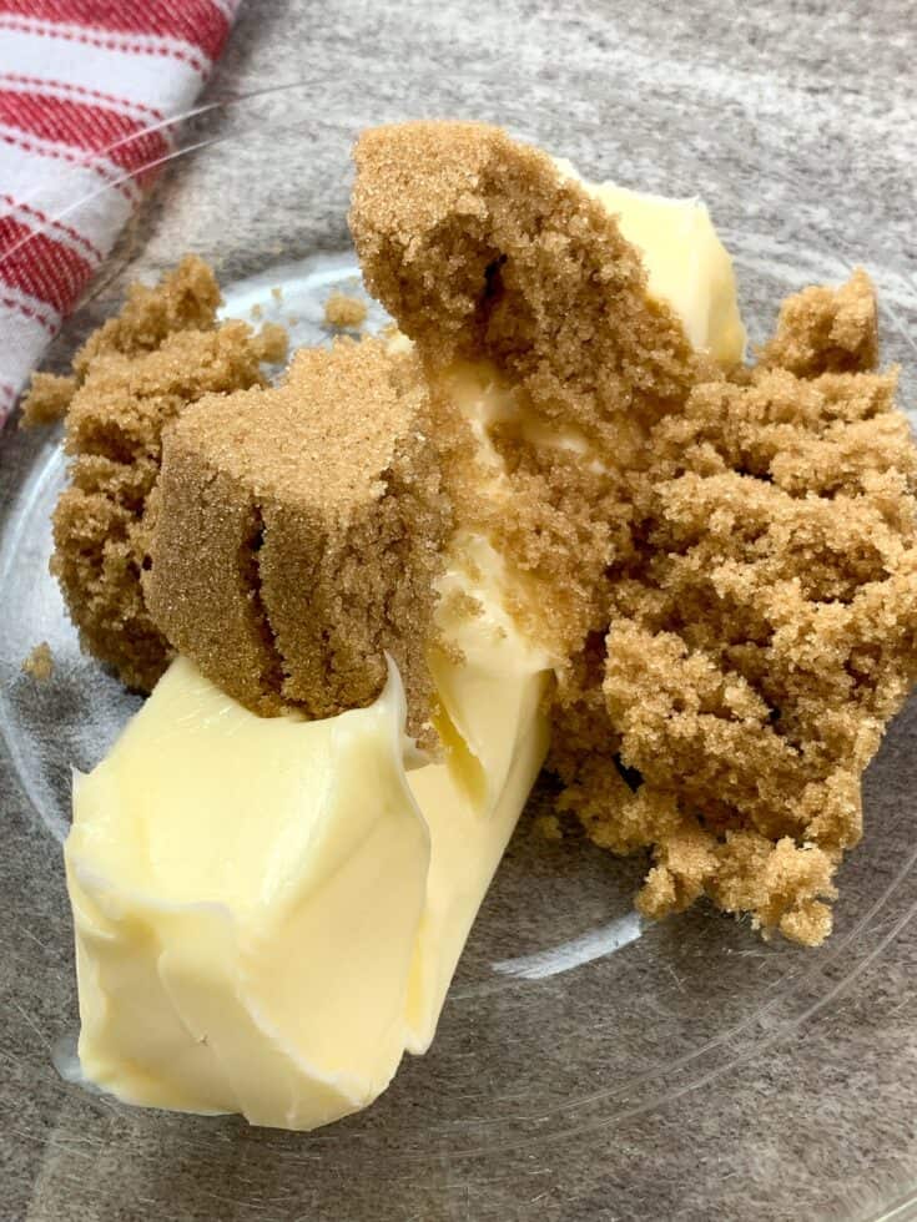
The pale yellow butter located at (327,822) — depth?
18.3 centimetres
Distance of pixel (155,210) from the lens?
27.0 centimetres
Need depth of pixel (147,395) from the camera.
22.0 centimetres
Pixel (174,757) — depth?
19.4 centimetres
